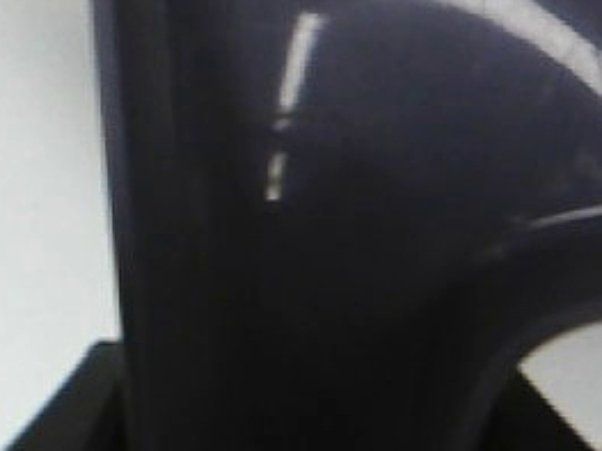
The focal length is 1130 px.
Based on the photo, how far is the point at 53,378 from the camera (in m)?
0.20

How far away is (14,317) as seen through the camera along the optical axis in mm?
201

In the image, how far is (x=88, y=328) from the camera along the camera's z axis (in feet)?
0.65

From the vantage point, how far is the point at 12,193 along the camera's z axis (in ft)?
0.63

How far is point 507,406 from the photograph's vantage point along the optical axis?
103 millimetres

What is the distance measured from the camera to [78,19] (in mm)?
176

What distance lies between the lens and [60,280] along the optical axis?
19.5 cm

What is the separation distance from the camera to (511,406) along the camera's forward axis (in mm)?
103
